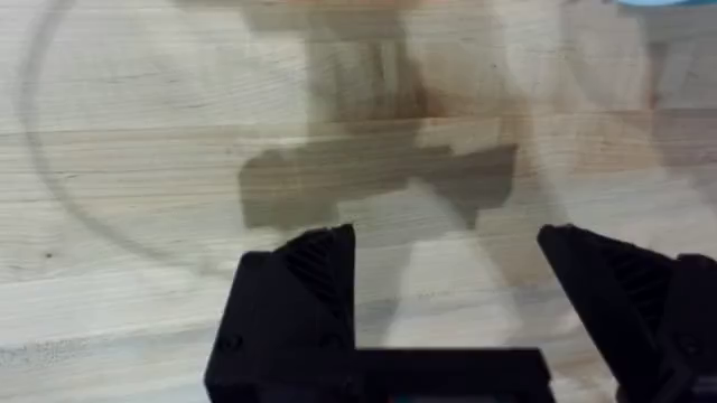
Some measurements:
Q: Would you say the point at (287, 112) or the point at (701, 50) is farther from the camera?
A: The point at (701, 50)
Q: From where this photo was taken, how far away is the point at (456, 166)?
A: About 28.4 cm
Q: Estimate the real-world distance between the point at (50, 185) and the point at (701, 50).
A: About 43.7 cm
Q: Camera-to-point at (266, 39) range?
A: About 23.1 cm
